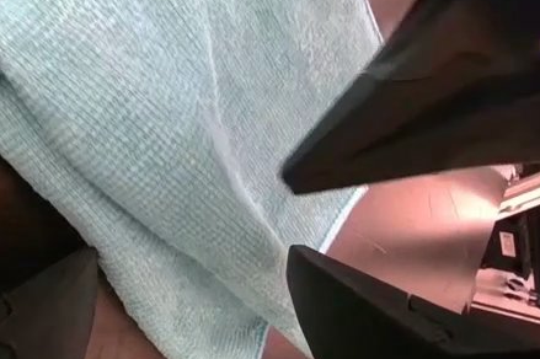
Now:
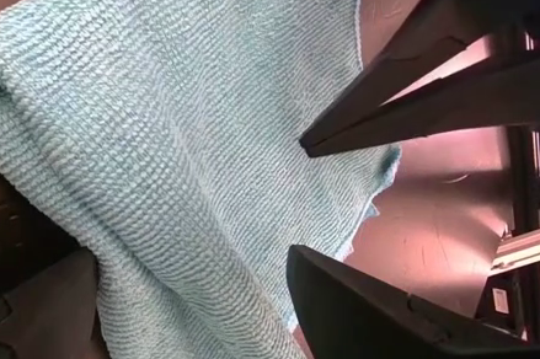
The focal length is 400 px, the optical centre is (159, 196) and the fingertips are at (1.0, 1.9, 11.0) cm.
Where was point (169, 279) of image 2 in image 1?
[182, 247]
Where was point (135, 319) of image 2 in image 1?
[153, 286]
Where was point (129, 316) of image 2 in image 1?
[146, 285]
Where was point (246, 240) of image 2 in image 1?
[264, 193]
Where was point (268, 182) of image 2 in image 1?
[280, 134]
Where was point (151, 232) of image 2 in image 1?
[162, 206]
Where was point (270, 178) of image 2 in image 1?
[281, 131]
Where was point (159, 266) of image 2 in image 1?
[172, 236]
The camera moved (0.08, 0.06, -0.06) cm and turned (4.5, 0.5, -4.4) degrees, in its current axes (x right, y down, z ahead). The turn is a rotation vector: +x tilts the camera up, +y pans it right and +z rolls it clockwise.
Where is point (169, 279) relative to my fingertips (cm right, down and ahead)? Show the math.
In image 1: (182, 247)
Lens distortion: small
Without the rotation = (182, 247) rotated by (-4.5, -0.5, 4.4) degrees = (174, 281)
Shift in x = 174 - 169 = 5 px, too small to triangulate
Depth by eye: about 10.9 cm
Right of the camera = (x - centre x) * depth / focal length = (169 - 159) * 10.9 / 400 = 0.3 cm
Down from the camera = (y - centre y) * depth / focal length = (279 - 196) * 10.9 / 400 = 2.3 cm
Offset = (right, down, depth) - fingertips = (0.3, 2.3, 10.9) - (1.0, 1.9, 11.0) = (-0.7, 0.4, -0.1) cm
Would the fingertips close on that exact spot? yes
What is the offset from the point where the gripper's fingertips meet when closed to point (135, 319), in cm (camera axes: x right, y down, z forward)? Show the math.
In image 1: (153, 286)
Lens distortion: small
Without the rotation = (153, 286) rotated by (-4.5, -0.5, 4.4) degrees = (141, 319)
Shift in x = 141 - 135 = 6 px, too small to triangulate
Depth by eye: about 11.1 cm
Right of the camera = (x - centre x) * depth / focal length = (135 - 159) * 11.1 / 400 = -0.7 cm
Down from the camera = (y - centre y) * depth / focal length = (319 - 196) * 11.1 / 400 = 3.4 cm
Offset = (right, down, depth) - fingertips = (-0.7, 3.4, 11.1) - (1.0, 1.9, 11.0) = (-1.7, 1.5, 0.1) cm
Would the fingertips close on that exact spot? maybe
